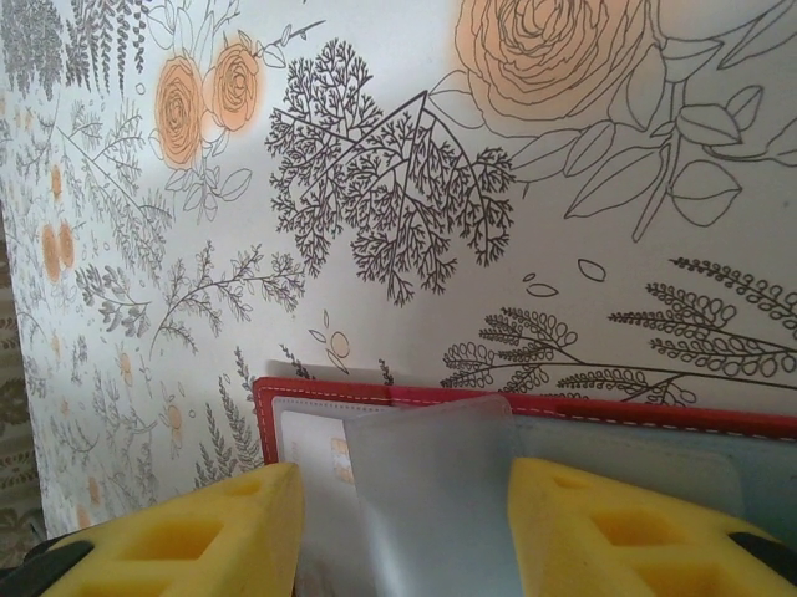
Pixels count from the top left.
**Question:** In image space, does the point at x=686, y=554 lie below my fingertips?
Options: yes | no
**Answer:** yes

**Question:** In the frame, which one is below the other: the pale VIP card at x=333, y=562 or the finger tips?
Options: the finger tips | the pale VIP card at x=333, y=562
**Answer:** the pale VIP card at x=333, y=562

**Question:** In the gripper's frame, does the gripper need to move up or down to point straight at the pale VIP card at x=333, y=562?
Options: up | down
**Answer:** down

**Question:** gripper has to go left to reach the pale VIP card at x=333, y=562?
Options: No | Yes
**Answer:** Yes

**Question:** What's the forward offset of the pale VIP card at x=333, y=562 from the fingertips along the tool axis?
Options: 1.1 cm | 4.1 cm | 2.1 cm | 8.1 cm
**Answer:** 2.1 cm

